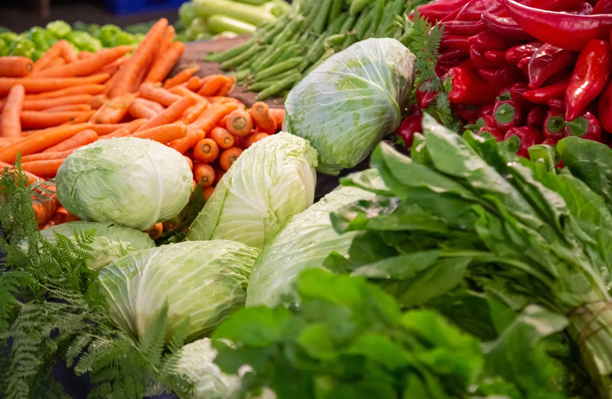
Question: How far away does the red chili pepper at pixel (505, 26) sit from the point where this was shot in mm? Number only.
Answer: 1136

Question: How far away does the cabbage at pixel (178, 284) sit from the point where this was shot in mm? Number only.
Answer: 1047

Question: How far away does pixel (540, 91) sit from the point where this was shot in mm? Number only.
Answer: 1081

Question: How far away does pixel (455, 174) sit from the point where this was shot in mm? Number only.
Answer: 818

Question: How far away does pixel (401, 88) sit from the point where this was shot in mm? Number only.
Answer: 1359

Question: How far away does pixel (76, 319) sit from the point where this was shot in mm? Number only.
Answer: 956

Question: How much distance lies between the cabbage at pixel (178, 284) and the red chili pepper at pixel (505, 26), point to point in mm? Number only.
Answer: 668

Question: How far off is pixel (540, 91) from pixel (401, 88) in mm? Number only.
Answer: 335

